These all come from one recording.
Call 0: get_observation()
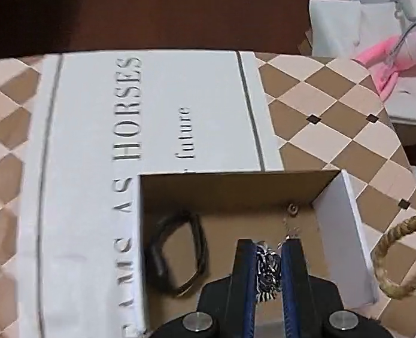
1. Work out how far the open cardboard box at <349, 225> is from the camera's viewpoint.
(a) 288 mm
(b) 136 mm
(a)
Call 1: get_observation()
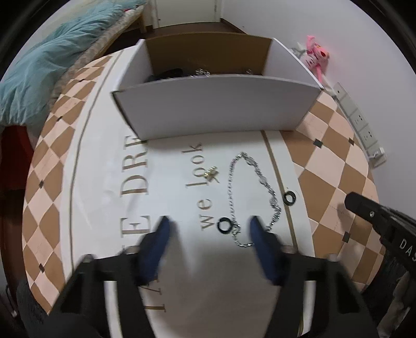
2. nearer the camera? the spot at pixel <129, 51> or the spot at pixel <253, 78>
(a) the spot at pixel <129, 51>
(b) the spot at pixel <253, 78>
(b)
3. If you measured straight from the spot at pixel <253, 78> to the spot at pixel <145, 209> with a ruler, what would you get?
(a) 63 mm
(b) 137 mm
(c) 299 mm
(b)
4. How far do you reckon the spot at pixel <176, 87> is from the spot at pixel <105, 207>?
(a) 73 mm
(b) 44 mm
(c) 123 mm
(c)
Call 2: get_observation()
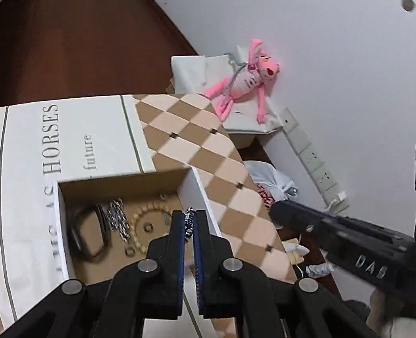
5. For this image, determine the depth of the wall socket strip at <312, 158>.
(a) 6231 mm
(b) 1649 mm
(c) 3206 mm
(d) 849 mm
(d)
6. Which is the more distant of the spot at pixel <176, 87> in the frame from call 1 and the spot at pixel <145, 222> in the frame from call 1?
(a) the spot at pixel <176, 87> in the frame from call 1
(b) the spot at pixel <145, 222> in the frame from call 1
(b)
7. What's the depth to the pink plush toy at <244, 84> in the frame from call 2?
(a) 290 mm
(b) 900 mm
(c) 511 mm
(b)
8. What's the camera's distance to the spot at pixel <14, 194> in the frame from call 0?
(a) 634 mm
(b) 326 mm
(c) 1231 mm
(b)
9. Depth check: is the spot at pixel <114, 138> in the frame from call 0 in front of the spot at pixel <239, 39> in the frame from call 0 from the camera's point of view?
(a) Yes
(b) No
(a)
